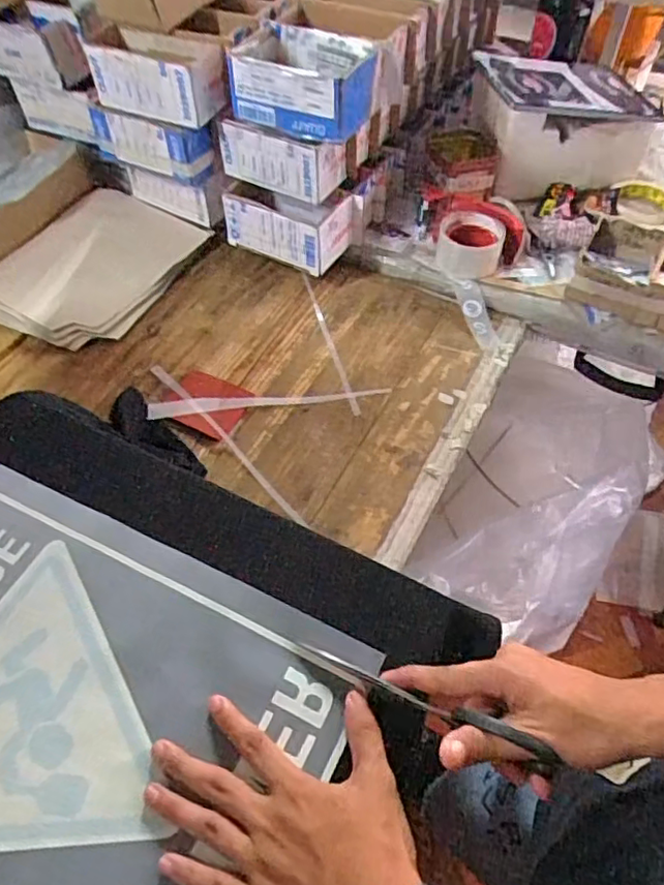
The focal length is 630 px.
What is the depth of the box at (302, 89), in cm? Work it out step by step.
Edge pixels: (228, 80), (375, 80)
Actual size ≈ 17.5 cm
Apparent size = 375 - 228 = 147 px
Distance = focal length * actual size / apparent size = 630 * 17.5 / 147 = 75.0 cm
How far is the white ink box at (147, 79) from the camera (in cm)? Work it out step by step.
Edge pixels: (88, 65), (225, 89)
Actual size ≈ 17.7 cm
Apparent size = sqrt((225 - 88)^2 + (89 - 65)^2) = 139 px
Distance = focal length * actual size / apparent size = 630 * 17.7 / 139 = 80.2 cm
